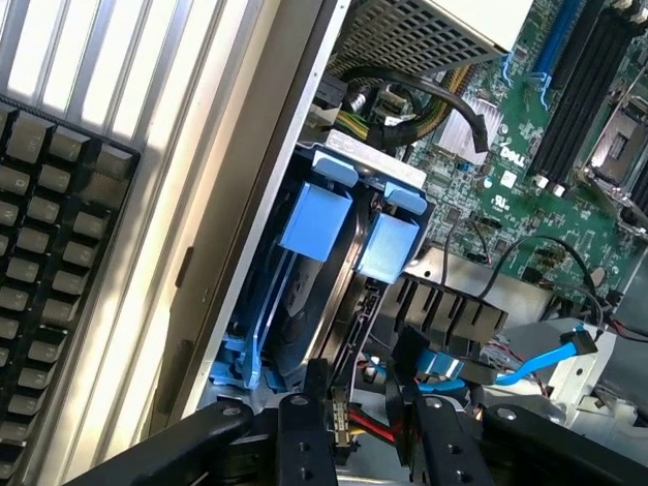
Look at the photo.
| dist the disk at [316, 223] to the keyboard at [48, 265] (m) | 0.19 |
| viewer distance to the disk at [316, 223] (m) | 0.15 |
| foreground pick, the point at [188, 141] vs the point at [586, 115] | point at [188, 141] |
